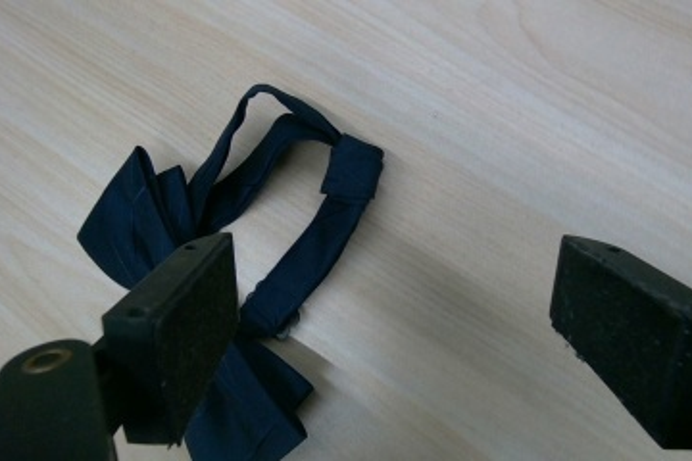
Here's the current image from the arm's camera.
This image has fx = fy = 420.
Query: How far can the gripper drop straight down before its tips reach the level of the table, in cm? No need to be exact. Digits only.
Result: 4
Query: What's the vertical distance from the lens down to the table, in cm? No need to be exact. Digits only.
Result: 16
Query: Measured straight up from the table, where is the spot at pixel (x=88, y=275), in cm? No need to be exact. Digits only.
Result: 0
